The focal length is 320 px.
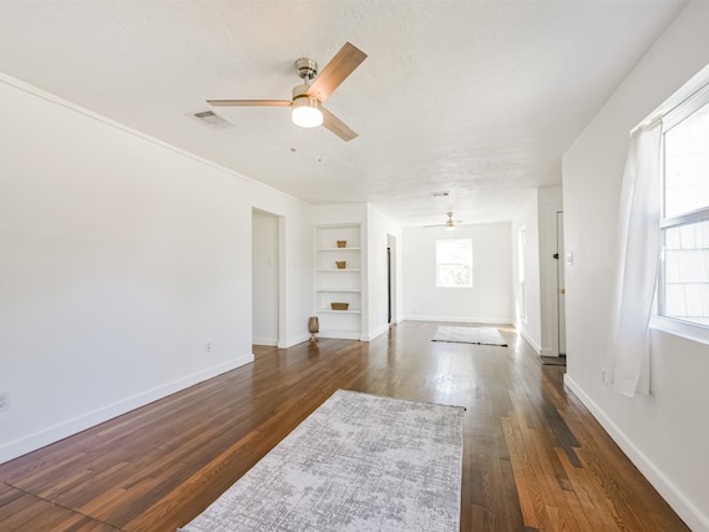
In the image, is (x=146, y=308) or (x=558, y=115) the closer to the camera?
(x=558, y=115)

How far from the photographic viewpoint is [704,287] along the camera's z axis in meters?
1.51

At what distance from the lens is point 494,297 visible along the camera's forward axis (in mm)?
7727

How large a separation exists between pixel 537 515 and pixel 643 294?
51.7 inches

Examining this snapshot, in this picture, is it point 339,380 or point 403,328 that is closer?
point 339,380

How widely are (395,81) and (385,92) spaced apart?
0.14 m

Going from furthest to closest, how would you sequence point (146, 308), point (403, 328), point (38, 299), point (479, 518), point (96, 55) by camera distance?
point (403, 328) → point (146, 308) → point (38, 299) → point (96, 55) → point (479, 518)

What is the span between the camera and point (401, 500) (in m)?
1.71

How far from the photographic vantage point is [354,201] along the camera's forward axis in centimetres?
578

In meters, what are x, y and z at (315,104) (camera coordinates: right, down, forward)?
(-0.22, -0.94, 1.88)

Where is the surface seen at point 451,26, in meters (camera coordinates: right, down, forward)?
(0.51, -1.25, 1.66)

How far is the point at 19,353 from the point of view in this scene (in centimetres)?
228

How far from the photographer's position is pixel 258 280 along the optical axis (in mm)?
5652

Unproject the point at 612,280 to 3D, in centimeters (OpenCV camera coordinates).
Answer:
(180, 10, 217)

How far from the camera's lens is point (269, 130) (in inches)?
113

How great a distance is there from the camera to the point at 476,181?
4396mm

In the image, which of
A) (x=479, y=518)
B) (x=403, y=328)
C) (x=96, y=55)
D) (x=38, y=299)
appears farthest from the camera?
(x=403, y=328)

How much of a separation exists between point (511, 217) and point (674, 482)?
620cm

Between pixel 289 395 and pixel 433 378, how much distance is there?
64.4 inches

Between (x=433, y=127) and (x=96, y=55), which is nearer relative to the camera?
(x=96, y=55)

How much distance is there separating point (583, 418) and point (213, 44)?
3.78m

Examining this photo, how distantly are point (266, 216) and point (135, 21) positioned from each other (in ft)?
12.7

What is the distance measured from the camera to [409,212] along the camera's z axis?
21.7ft
